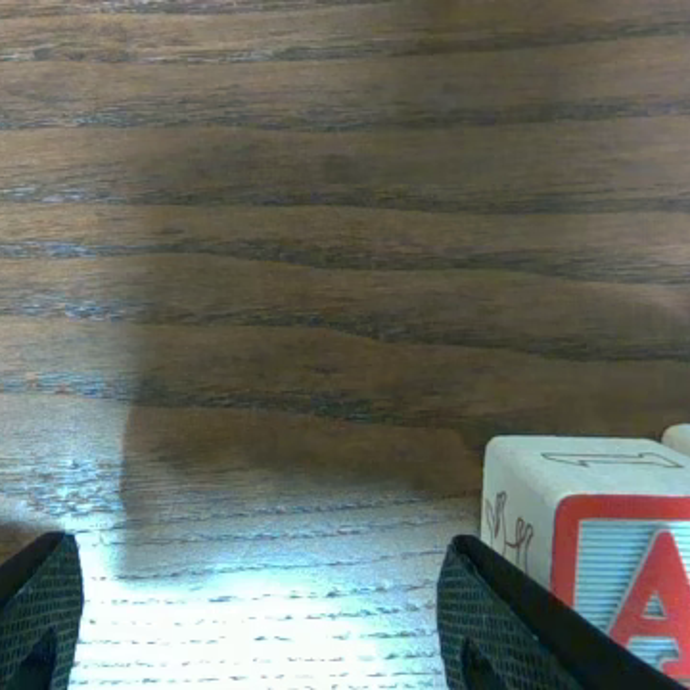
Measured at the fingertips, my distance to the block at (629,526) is 2.1 inches.
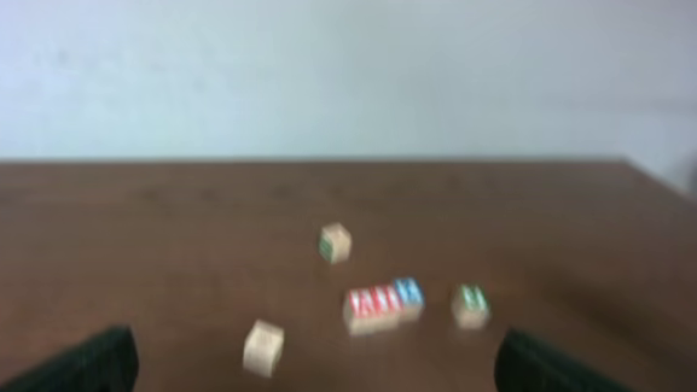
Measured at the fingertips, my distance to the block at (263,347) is 11.8 inches.
